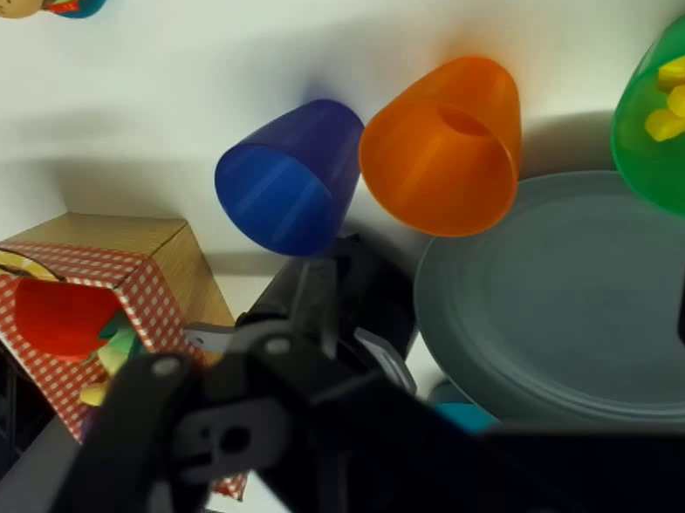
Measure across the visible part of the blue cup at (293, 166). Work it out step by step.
True size ≈ 7.2 cm
Endpoints: (264, 125), (338, 231)
Size in pixels = sqrt((338 - 264)^2 + (231 - 125)^2) = 129 px
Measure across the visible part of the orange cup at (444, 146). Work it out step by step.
True size ≈ 7.9 cm
Endpoints: (359, 146), (521, 146)
Size in pixels = 521 - 359 = 162 px
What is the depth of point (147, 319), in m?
0.476
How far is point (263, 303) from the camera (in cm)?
42.0
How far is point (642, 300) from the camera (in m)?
0.415
